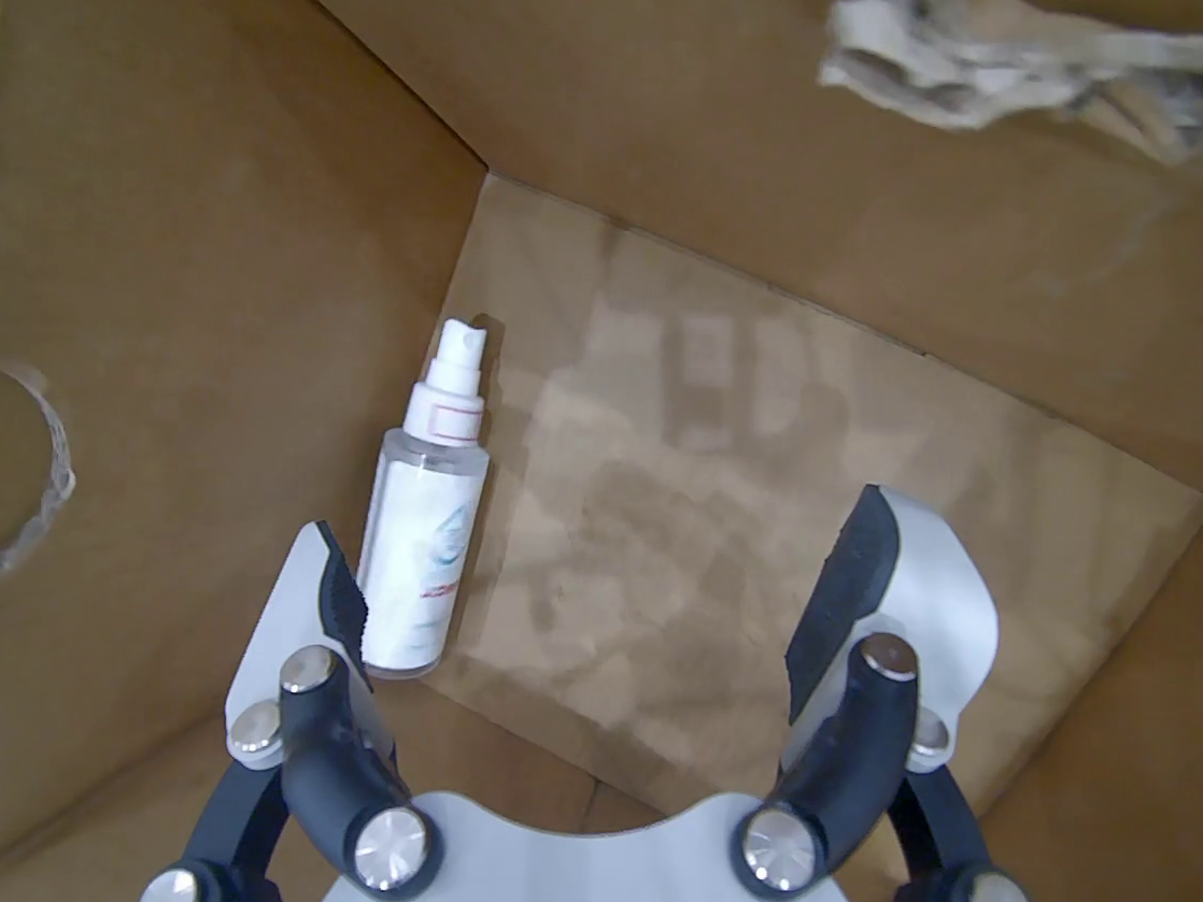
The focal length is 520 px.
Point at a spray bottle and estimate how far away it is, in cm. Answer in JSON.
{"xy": [427, 537], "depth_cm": 20.4}
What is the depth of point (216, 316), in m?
0.130
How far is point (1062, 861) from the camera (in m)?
0.150
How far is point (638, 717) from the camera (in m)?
0.228
